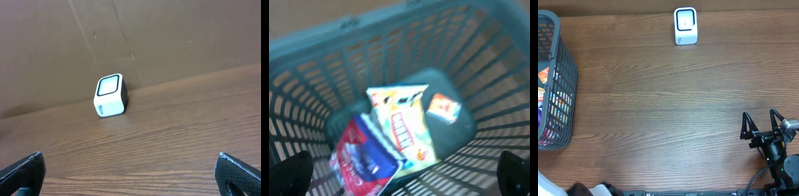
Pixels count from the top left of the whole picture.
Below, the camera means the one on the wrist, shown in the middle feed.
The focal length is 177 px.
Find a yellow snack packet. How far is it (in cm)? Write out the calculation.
Pixel: (401, 123)
Opposite edges: (396, 85), (423, 168)
Apparent size = sqrt((423 - 396)**2 + (168 - 85)**2) = 87 px
Real size ~ 20.2 cm
Distance from the camera = focal length * real size / apparent size = 177 * 20.2 / 87 = 41.1 cm
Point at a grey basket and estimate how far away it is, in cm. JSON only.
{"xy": [276, 81], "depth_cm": 23.4}
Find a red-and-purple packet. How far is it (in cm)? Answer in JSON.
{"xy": [360, 158], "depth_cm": 31.2}
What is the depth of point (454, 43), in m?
0.410
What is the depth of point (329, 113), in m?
0.412
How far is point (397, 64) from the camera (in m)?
0.388
